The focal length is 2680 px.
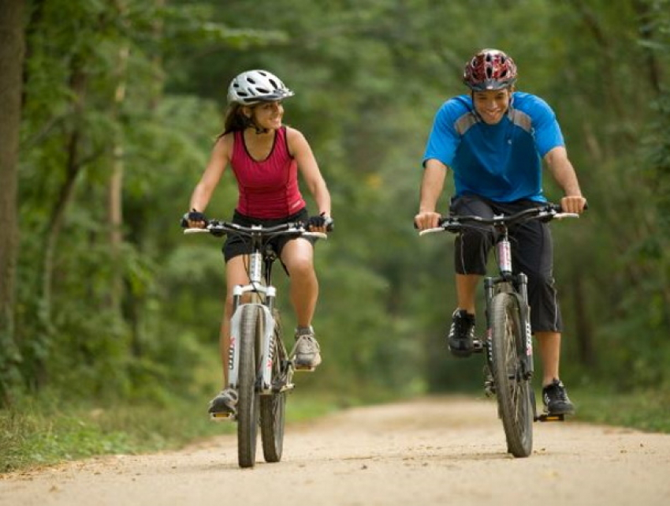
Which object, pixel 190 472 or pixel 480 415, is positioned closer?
pixel 190 472

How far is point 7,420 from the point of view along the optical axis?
2061 cm

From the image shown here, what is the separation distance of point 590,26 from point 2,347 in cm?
1612

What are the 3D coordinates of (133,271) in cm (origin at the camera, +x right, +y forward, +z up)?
(-257, 3409, -23)

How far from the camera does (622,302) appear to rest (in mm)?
44375

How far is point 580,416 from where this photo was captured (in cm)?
3300

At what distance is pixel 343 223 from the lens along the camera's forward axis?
59.2m

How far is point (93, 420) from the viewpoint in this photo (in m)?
25.0

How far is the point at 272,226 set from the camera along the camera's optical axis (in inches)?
712

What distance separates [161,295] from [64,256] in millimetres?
9422

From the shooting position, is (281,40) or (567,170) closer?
(567,170)

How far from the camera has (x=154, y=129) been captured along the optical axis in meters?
35.5

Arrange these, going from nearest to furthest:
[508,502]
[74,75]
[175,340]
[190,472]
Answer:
[508,502] < [190,472] < [74,75] < [175,340]

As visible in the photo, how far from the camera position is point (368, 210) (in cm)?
5925

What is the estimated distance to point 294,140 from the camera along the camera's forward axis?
59.2 ft

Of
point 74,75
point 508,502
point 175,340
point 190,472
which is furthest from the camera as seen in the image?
point 175,340

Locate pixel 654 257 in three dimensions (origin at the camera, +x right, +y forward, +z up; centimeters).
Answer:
(373, 3125, -6)

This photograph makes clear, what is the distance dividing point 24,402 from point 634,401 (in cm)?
992

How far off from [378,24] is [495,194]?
33.6m

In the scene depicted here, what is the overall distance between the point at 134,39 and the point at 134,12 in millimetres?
983

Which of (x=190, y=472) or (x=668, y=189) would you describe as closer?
(x=190, y=472)

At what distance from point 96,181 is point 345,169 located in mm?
27138

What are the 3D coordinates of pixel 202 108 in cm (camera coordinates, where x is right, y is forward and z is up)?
(-212, 4275, 230)
